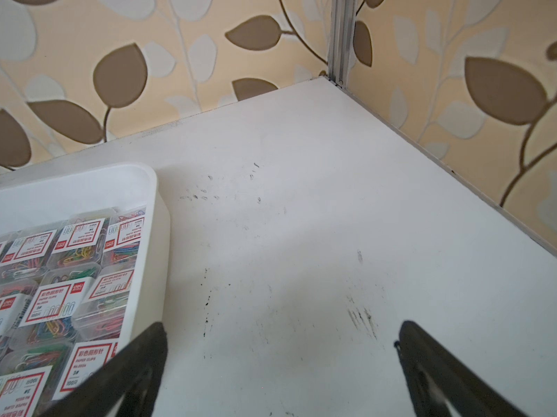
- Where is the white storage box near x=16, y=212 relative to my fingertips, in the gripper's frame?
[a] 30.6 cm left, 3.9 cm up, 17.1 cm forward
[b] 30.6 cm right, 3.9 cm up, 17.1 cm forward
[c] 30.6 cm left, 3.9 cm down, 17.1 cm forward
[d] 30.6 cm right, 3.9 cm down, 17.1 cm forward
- c
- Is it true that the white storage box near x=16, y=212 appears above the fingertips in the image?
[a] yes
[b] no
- a
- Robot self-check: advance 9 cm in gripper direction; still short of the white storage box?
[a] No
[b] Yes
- b
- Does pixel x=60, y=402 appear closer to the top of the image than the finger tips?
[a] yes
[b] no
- b
